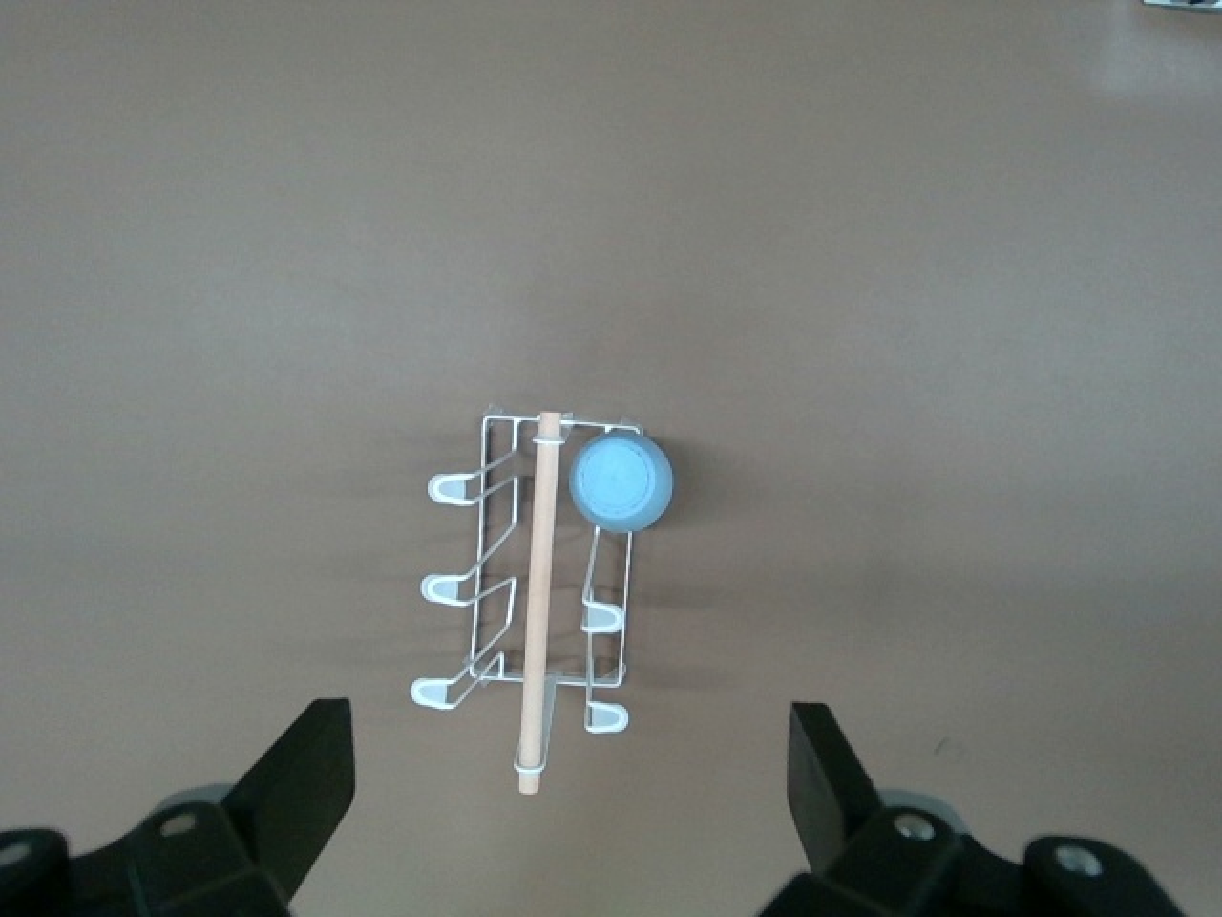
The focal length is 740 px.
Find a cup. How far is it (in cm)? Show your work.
Location: (621, 480)
Edges: (569, 481), (673, 481)
Size in the image = 673 - 569 = 104 px
Real size ≈ 7.1 cm
Depth = focal length × real size / size in the image = 740 × 7.1 / 104 = 50.5 cm
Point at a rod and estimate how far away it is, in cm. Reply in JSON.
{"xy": [537, 593], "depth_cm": 47.1}
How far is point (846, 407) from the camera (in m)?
0.63
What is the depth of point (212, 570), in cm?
63.7
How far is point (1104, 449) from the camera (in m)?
0.64
